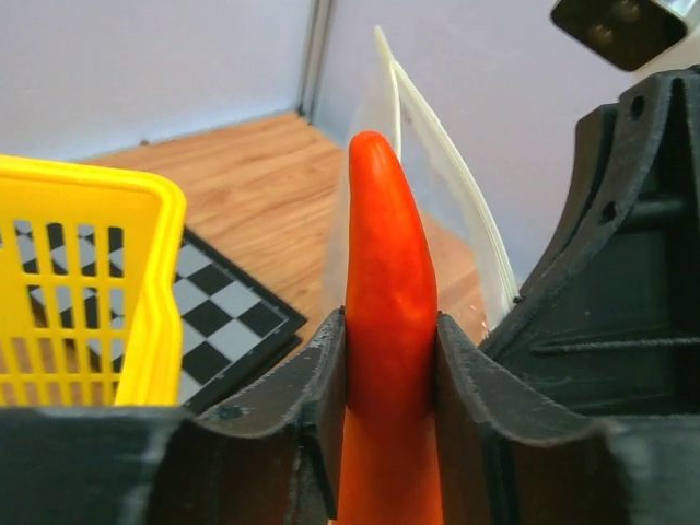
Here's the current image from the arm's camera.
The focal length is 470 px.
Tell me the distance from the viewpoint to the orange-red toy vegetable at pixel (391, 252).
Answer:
about 0.114 meters
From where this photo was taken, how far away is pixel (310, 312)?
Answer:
about 0.545 meters
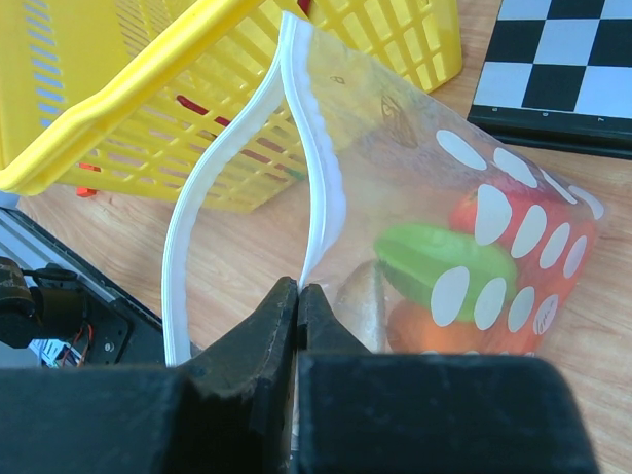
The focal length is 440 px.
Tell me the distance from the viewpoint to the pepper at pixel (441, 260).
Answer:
about 0.188 meters
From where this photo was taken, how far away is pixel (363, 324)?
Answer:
about 0.154 meters
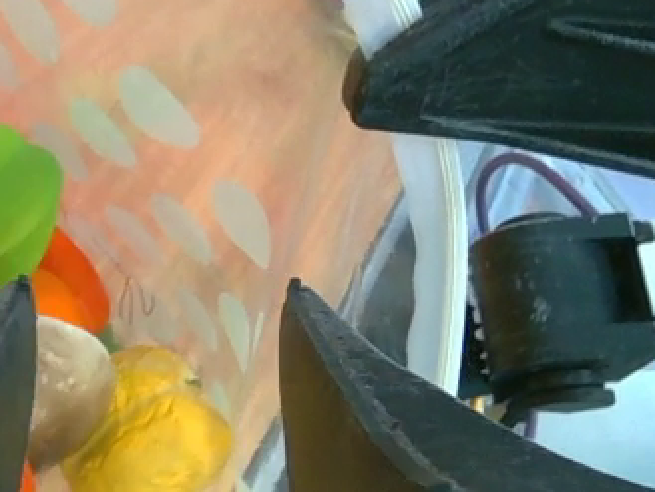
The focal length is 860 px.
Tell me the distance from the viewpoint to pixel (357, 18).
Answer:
about 0.177 meters
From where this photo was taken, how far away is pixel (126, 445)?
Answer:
about 0.287 meters
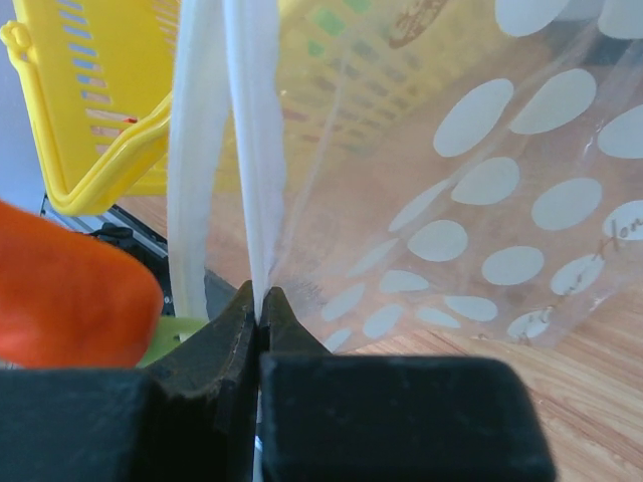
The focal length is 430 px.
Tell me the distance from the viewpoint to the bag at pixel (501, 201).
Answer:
about 0.337 meters
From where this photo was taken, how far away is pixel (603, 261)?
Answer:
about 0.317 meters
